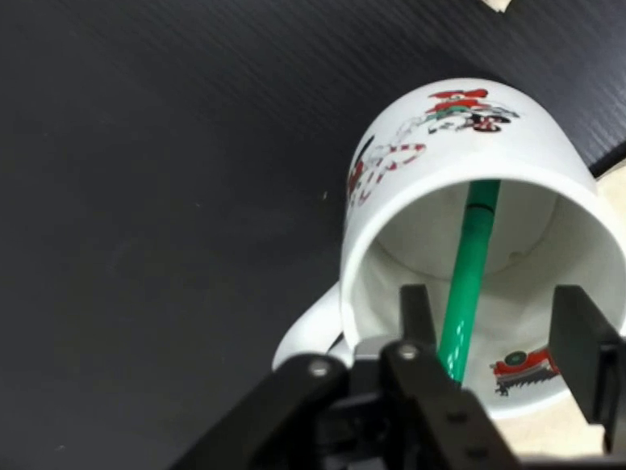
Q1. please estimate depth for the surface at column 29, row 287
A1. From the viewpoint of this photo, the surface at column 29, row 287 is 0.318 meters away.

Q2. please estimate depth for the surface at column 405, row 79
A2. From the viewpoint of this photo, the surface at column 405, row 79 is 0.250 meters away.

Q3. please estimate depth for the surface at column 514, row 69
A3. From the viewpoint of this photo, the surface at column 514, row 69 is 0.242 meters away.

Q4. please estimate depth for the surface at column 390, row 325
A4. From the viewpoint of this photo, the surface at column 390, row 325 is 0.209 meters away.

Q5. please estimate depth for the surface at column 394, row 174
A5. From the viewpoint of this photo, the surface at column 394, row 174 is 0.175 meters away.

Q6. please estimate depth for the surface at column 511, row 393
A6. From the viewpoint of this photo, the surface at column 511, row 393 is 0.187 meters away.

